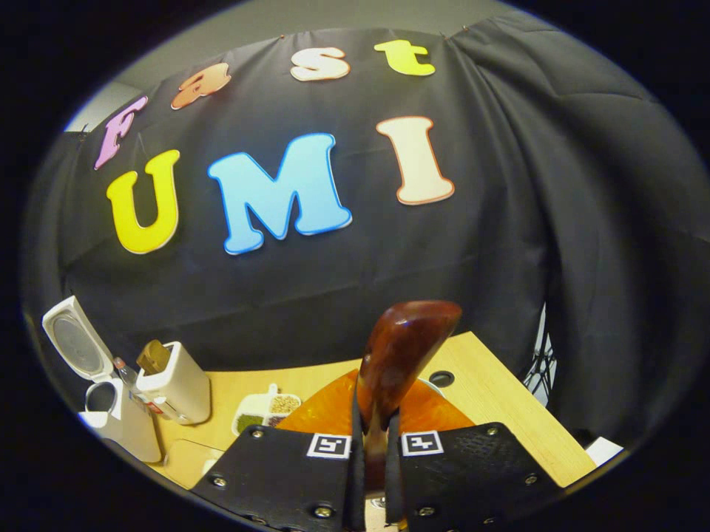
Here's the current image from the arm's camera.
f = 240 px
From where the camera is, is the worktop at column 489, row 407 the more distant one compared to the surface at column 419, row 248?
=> no
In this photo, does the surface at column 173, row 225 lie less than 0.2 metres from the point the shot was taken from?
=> no
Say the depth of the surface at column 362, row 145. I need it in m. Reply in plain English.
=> From the lens, the surface at column 362, row 145 is about 0.566 metres away.
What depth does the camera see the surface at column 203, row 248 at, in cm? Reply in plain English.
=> The estimated depth of the surface at column 203, row 248 from the camera is 55.4 centimetres.
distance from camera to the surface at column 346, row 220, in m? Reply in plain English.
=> The estimated depth of the surface at column 346, row 220 from the camera is 0.599 metres.
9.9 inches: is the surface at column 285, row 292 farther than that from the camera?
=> yes
